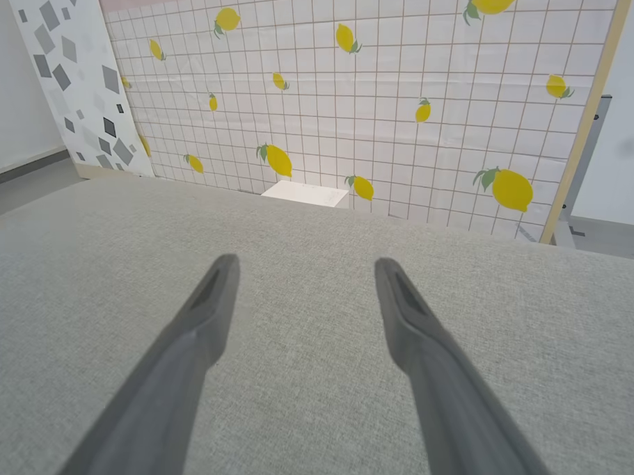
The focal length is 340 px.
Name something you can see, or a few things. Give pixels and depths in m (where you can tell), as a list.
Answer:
- lemon-print panel (406, 90): 0.740 m
- white box (304, 192)
- speckled board (79, 76): 1.148 m

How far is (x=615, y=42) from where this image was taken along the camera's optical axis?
56.4cm

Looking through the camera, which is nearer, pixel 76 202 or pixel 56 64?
pixel 76 202

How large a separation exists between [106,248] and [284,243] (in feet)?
0.584

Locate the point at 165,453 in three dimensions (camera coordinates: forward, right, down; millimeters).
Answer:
(61, -27, 39)

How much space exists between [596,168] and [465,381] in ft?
3.180

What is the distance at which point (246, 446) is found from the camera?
0.555ft

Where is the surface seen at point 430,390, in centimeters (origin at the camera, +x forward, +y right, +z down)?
(7.1, 2.3, 3.1)

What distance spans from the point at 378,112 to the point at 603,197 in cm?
56.1

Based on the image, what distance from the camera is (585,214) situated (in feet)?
2.839

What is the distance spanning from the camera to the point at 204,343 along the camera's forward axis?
0.080 meters

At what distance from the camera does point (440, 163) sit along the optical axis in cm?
78.8

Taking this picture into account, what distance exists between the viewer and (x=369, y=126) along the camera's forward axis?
816 millimetres

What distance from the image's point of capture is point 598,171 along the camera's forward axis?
31.72 inches

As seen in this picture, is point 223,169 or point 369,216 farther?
point 223,169

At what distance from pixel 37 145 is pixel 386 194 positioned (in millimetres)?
1831

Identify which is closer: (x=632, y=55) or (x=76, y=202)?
(x=76, y=202)

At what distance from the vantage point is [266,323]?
0.236 metres
